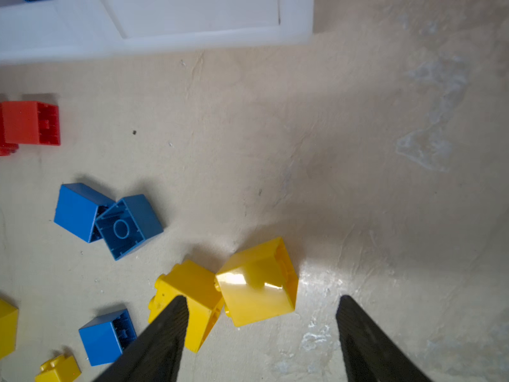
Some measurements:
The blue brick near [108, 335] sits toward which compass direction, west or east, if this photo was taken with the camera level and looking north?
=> West.
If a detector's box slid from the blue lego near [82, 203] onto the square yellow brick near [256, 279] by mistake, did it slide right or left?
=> Right.
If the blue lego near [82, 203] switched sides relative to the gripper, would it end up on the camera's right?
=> Yes.
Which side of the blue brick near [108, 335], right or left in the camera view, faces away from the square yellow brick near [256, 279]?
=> Left.
